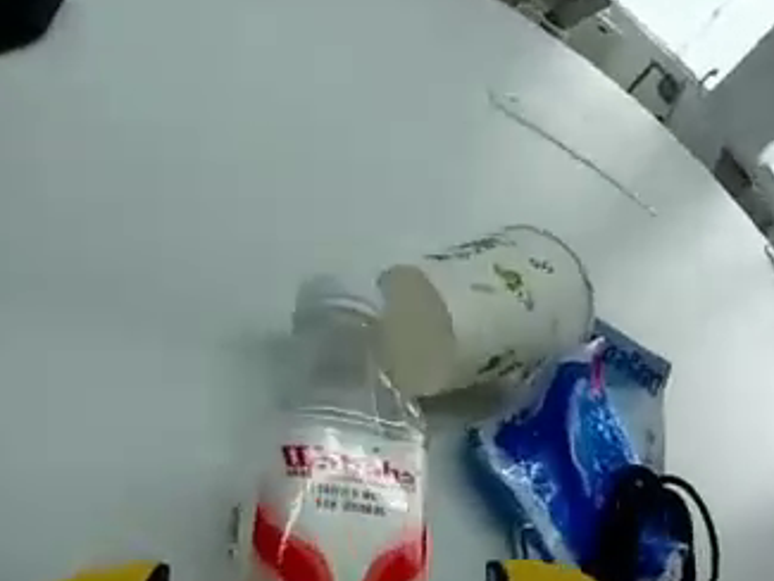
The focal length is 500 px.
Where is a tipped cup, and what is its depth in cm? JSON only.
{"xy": [487, 310], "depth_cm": 17.7}
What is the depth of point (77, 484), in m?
0.141
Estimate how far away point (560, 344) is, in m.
0.195
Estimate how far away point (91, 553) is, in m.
0.133
